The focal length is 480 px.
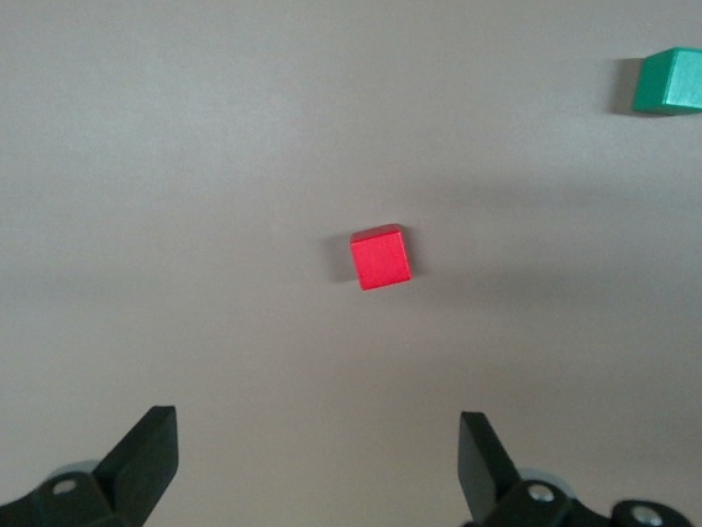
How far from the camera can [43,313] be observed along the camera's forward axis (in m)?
0.530

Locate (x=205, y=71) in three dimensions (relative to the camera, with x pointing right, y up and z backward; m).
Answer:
(-0.144, 0.190, -0.469)

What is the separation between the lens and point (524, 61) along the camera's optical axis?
0.462 meters

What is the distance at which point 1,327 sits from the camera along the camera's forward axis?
1.754 ft

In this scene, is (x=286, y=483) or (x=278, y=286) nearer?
(x=278, y=286)

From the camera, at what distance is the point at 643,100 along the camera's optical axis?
45.2cm

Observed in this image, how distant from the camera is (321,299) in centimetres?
52.1

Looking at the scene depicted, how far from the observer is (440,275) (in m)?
0.512

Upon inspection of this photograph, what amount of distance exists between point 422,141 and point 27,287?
0.456 meters

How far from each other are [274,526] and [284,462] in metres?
0.092

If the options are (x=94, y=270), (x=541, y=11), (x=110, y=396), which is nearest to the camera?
(x=541, y=11)

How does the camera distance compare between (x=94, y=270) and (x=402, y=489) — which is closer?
(x=94, y=270)

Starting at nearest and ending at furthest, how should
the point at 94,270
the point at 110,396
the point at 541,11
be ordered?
the point at 541,11
the point at 94,270
the point at 110,396

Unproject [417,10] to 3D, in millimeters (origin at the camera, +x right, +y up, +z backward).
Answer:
(63, 242, -453)

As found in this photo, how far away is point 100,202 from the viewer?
501mm

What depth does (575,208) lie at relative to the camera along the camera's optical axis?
49.3cm

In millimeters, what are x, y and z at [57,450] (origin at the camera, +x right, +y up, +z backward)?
(-352, -225, -569)

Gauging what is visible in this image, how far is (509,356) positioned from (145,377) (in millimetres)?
412

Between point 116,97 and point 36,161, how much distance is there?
11.2cm

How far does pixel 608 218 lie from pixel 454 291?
175mm

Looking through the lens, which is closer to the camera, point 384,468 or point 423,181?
point 423,181

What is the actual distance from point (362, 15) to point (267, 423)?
0.448m

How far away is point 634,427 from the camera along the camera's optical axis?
1.797 feet
